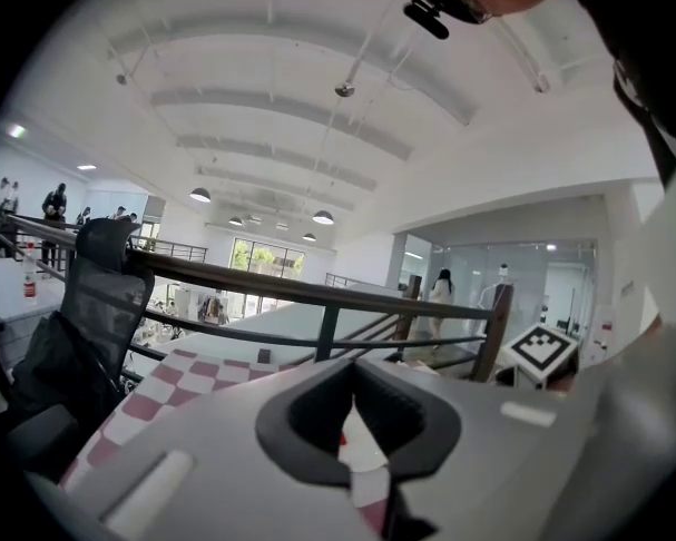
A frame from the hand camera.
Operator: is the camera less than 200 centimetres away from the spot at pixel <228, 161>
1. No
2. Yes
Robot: 1.
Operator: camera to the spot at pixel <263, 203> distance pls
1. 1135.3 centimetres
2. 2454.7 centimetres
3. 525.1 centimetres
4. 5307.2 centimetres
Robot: 3.
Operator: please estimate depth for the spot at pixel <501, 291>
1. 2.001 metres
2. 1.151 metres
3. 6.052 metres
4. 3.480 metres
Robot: 2.
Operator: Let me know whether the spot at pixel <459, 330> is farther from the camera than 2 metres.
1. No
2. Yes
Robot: 2.
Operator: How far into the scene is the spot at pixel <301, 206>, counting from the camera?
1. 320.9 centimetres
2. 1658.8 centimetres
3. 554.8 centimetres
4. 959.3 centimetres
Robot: 3.
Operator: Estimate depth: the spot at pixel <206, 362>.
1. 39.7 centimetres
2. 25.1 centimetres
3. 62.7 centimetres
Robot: 1.
